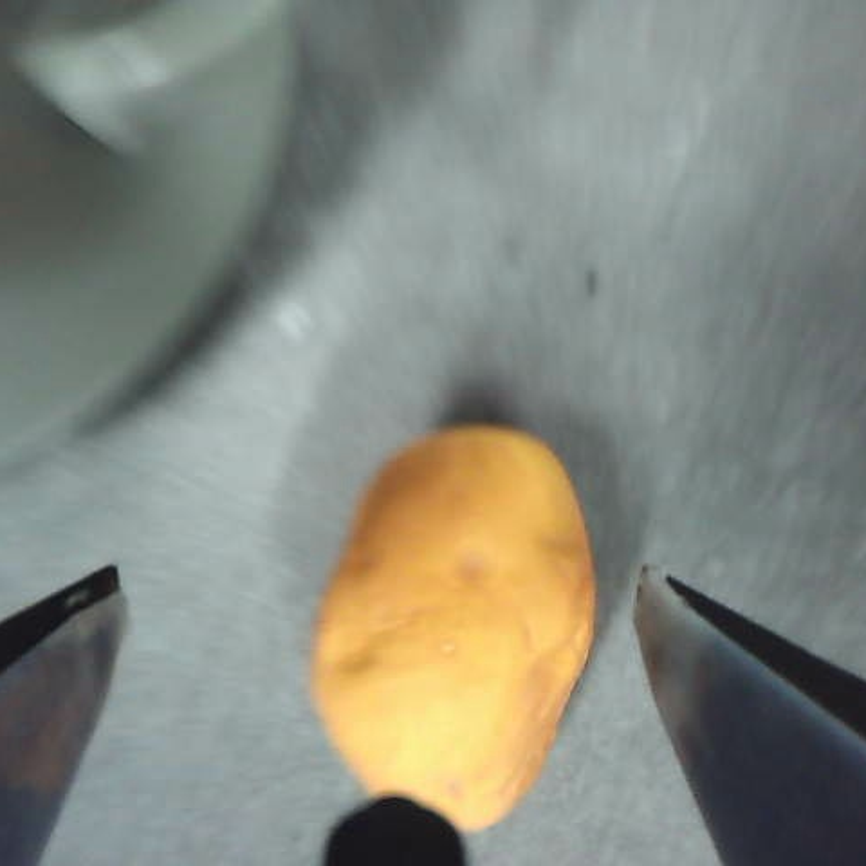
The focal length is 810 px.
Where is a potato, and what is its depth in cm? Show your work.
Position in the image: (453, 626)
Opposite edges: (389, 793), (530, 437)
Size in the image = sqrt((530 - 389)^2 + (793 - 437)^2) = 383 px
Physical size: about 8.4 cm
Depth = focal length * physical size / size in the image = 810 * 8.4 / 383 = 17.8 cm
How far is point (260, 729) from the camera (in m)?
0.232
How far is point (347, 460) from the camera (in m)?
0.238
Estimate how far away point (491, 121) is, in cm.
24.5
